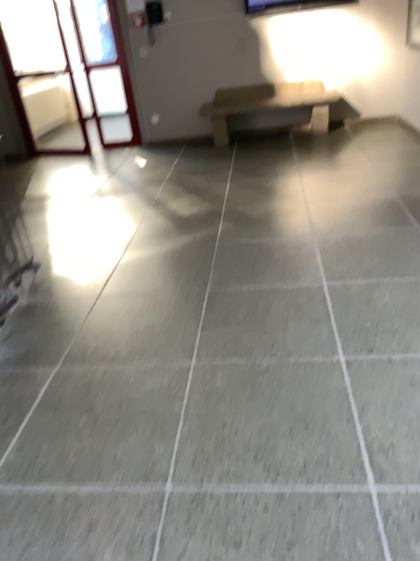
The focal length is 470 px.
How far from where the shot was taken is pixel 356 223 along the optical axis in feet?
11.2

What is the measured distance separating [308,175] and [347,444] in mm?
3312

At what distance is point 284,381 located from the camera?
2047 mm

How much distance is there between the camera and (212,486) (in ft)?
5.32

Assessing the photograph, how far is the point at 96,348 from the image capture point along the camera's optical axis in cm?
244

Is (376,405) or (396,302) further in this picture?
(396,302)

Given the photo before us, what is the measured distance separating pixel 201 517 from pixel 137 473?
1.01ft

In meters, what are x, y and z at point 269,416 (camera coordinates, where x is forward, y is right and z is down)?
(1.88, 0.23, 0.55)

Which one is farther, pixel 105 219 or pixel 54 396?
pixel 105 219

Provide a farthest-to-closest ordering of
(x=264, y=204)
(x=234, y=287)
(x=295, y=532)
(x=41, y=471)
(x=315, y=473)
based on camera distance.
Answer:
(x=264, y=204)
(x=234, y=287)
(x=41, y=471)
(x=315, y=473)
(x=295, y=532)

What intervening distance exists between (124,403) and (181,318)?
2.21ft

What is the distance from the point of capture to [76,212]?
172 inches

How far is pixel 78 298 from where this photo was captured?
9.63 ft

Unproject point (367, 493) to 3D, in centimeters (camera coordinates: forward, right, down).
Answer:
(152, 51, 70)

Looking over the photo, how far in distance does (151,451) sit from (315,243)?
1933 millimetres

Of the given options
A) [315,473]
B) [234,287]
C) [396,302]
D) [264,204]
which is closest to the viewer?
[315,473]

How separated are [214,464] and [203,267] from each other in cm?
159

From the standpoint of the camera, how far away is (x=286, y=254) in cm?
312

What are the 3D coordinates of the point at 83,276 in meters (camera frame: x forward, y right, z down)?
(3.19, -0.88, -0.02)

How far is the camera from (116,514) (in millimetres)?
1572

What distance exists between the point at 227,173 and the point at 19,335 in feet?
9.92

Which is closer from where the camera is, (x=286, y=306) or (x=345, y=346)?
(x=345, y=346)

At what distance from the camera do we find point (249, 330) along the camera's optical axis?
241 cm
